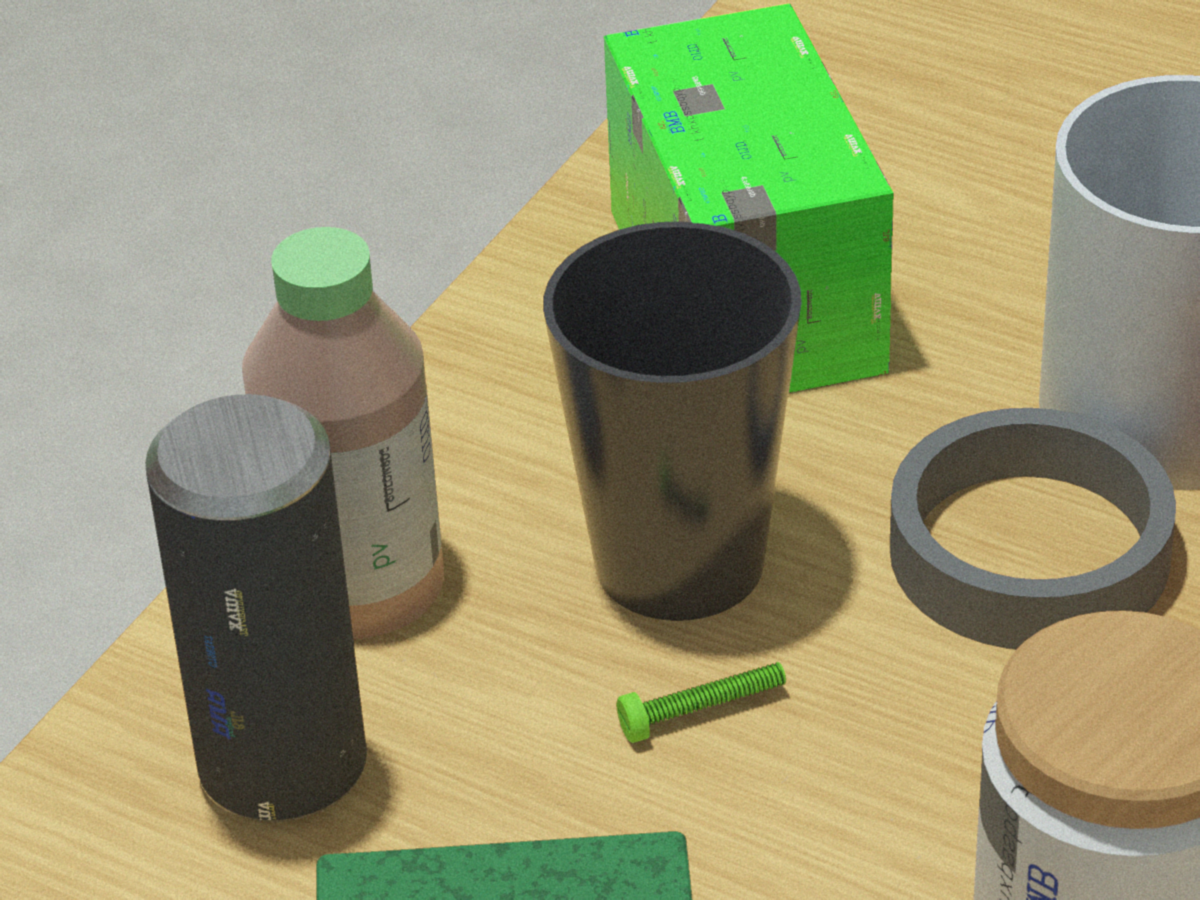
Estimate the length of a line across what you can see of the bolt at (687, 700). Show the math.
Physical size ≈ 5.6 cm
Edge pixels: (619, 721), (784, 671)
Apparent size = √((784 - 619)² + (721 - 671)²) = 172 px
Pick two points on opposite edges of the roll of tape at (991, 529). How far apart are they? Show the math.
Physical size ≈ 9.1 cm
Edge pixels: (890, 529), (1173, 529)
Apparent size = 1173 - 890 = 283 px
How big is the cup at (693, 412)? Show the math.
Physical size ≈ 12.9 cm
Edge pixels: (655, 222), (733, 606)
Apparent size = √((733 - 655)² + (606 - 222)²) = 392 px
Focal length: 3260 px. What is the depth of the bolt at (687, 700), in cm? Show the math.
Depth = focal length × physical size / apparent size = 3260 × 5.6 / 172 = 106.1 cm
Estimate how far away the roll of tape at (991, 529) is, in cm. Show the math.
Depth = focal length × physical size / apparent size = 3260 × 9.1 / 283 = 104.8 cm
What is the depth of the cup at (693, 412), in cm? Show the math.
Depth = focal length × physical size / apparent size = 3260 × 12.9 / 392 = 107.3 cm
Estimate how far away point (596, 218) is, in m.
1.228
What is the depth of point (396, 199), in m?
2.458
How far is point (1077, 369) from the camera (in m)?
1.090
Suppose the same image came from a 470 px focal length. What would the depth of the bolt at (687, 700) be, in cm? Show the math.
Depth = focal length × physical size / apparent size = 470 × 5.6 / 172 = 15.3 cm
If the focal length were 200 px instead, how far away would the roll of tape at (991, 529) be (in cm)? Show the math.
Depth = focal length × physical size / apparent size = 200 × 9.1 / 283 = 6.4 cm
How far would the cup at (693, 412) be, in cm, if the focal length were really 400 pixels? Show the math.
Depth = focal length × physical size / apparent size = 400 × 12.9 / 392 = 13.2 cm
